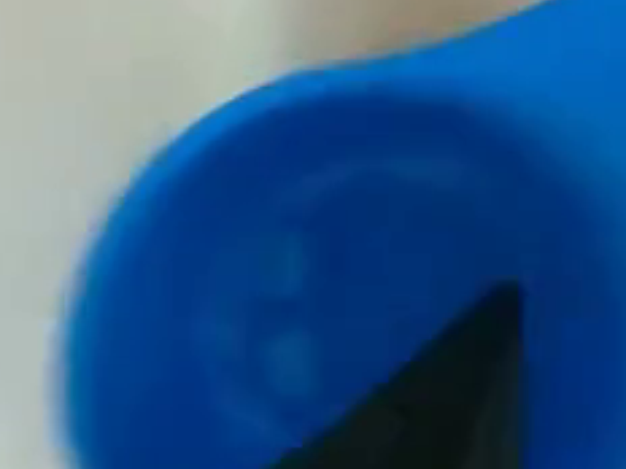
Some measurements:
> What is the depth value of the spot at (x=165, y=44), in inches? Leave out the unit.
6.6
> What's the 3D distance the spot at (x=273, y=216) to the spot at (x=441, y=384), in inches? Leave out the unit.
2.8
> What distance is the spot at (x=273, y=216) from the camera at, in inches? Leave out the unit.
5.7
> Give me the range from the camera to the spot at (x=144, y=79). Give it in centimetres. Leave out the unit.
16.8
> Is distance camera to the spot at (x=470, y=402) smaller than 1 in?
no
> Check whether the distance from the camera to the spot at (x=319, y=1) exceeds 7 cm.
yes
